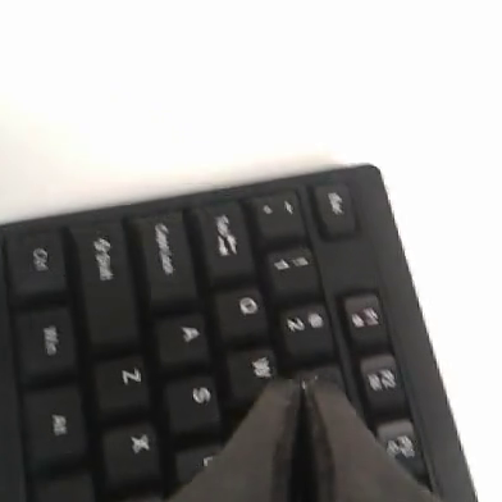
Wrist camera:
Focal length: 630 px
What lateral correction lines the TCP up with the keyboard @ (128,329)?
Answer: 5.0 centimeters to the left
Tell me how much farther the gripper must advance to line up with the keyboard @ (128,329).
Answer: ~7.2 centimeters
